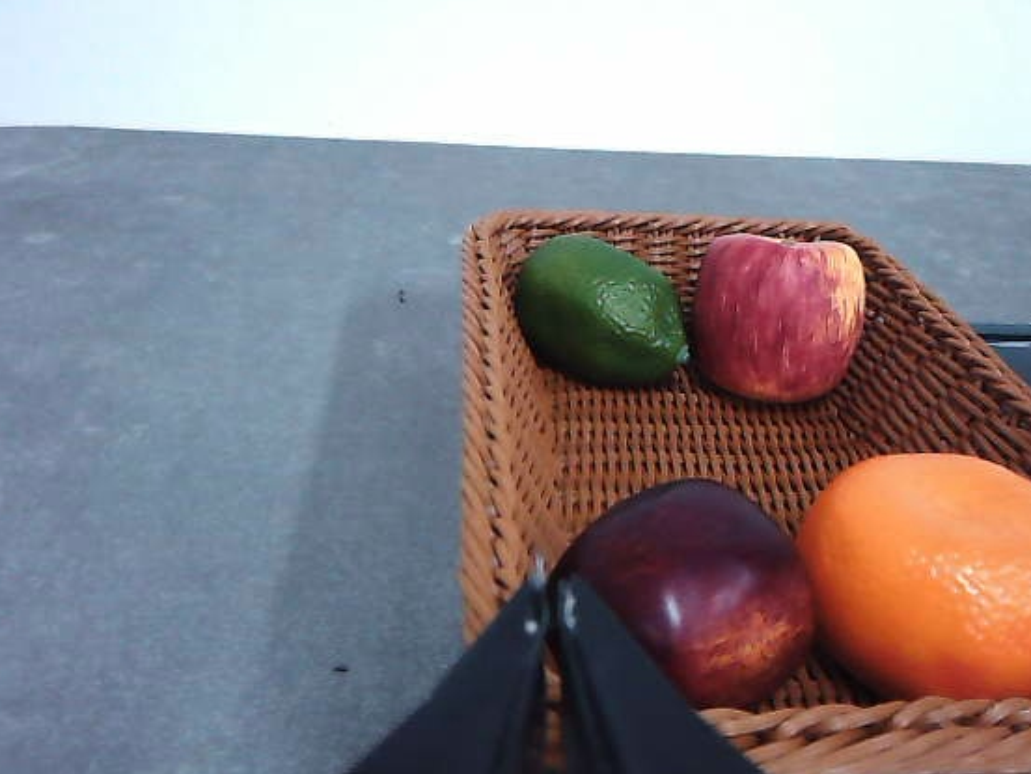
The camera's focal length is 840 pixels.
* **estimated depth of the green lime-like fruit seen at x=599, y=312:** 34.9 cm
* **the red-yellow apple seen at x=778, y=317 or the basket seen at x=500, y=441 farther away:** The red-yellow apple
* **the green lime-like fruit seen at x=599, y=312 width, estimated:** 5.9 cm
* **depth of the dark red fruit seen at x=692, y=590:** 19.9 cm
